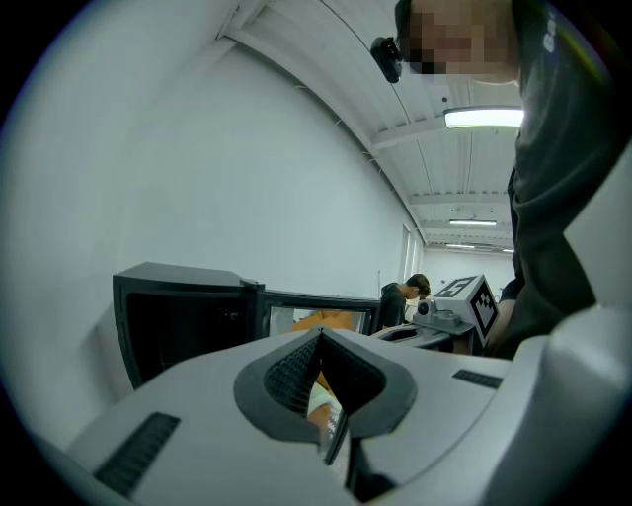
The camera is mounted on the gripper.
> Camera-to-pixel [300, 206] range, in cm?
116 cm
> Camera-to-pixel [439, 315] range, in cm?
13 cm
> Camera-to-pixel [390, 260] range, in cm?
257 cm
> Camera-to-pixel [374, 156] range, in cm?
184 cm
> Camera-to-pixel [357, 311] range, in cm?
43 cm
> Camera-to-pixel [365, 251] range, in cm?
190 cm
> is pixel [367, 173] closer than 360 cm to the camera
yes
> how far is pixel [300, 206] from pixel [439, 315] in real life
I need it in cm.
115 cm
